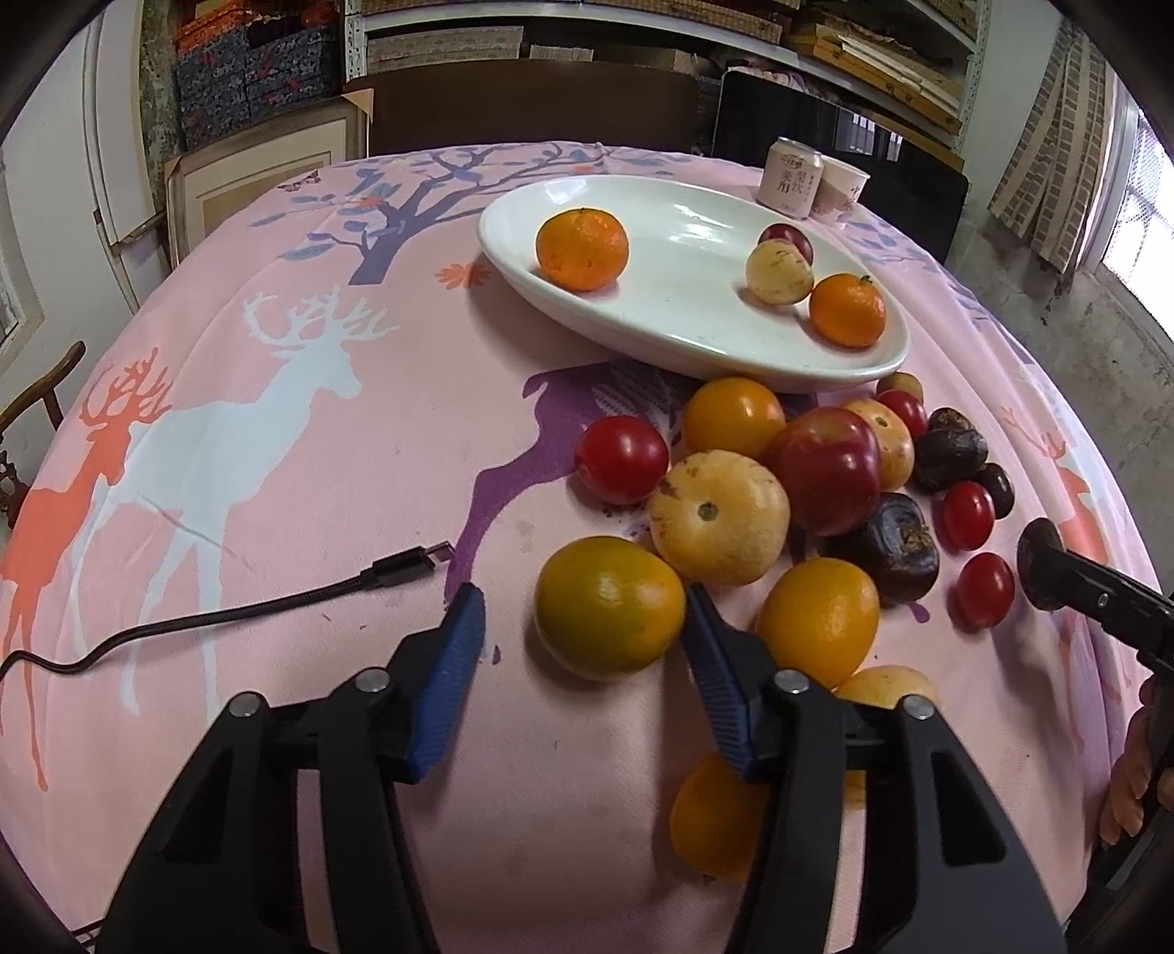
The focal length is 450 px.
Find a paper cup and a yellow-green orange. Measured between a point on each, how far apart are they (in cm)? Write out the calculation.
Paper cup: at (841, 188), depth: about 37.8 cm
Yellow-green orange: at (610, 617), depth: about 9.8 cm
Gap across the image: about 48.0 cm
Depth gap = 37.8 - 9.8 = 28.0 cm
Straight-line distance = sqrt(gap across the image^2 + depth gap^2) = sqrt(48.0^2 + 28.0^2) = 55.6 cm
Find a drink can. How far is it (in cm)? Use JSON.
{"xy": [793, 180], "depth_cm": 37.4}
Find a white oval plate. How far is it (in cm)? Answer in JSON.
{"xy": [661, 353], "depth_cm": 15.7}
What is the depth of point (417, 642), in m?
0.092
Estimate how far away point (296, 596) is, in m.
0.116
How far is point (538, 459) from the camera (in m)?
0.163
